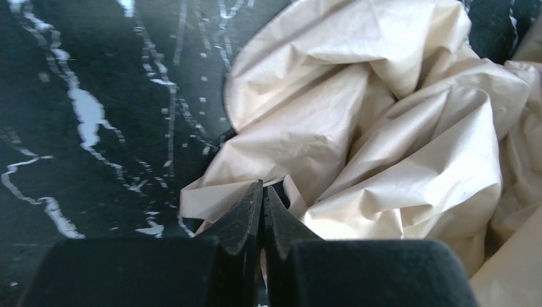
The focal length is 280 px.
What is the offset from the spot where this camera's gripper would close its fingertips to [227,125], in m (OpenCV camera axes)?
(-0.019, -0.034, 0.003)

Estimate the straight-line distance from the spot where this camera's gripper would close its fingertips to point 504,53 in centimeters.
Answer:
21.0

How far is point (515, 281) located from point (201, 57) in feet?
0.57

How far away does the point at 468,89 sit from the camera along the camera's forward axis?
0.419ft

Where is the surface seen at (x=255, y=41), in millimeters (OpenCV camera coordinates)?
(-5, -59, 140)

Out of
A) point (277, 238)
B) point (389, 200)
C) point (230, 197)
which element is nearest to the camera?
point (277, 238)

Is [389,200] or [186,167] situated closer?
[389,200]

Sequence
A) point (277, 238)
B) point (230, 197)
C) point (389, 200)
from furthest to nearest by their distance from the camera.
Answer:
point (230, 197)
point (389, 200)
point (277, 238)

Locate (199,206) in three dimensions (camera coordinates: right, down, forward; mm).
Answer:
(-34, 26, 143)

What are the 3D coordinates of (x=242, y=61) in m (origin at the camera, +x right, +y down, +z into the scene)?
(-0.012, -0.048, 0.140)

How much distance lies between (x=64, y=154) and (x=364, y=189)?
0.462 feet

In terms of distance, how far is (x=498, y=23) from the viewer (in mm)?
192

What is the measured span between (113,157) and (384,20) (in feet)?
0.47

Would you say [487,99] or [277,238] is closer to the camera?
[277,238]

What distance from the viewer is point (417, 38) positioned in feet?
0.41

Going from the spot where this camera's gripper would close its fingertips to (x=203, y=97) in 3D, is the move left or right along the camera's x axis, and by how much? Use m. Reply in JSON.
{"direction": "left", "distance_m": 0.030}

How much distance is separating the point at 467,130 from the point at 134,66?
0.15m

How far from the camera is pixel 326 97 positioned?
0.14 metres

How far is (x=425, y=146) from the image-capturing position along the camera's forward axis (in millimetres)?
124

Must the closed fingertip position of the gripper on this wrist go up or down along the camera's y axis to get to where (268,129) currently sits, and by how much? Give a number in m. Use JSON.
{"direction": "up", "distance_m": 0.031}

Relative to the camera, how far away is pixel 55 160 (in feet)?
0.43

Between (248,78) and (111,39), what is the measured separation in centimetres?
6.3

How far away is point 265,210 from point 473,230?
0.11m

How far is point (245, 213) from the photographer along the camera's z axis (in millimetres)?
99

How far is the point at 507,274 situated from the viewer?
0.12m

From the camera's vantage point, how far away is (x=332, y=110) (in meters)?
0.14

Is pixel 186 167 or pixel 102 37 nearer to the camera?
pixel 102 37
